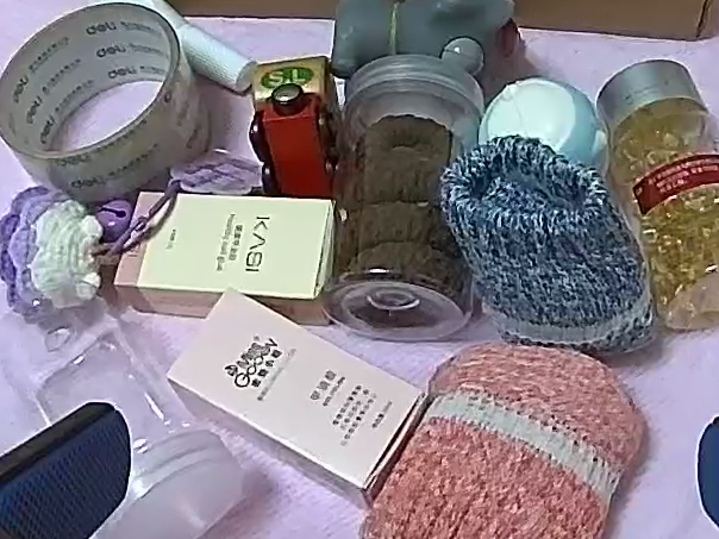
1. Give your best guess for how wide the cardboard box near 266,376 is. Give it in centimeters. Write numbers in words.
Four centimetres
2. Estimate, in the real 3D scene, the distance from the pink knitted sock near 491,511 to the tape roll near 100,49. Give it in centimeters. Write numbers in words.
Twenty-six centimetres
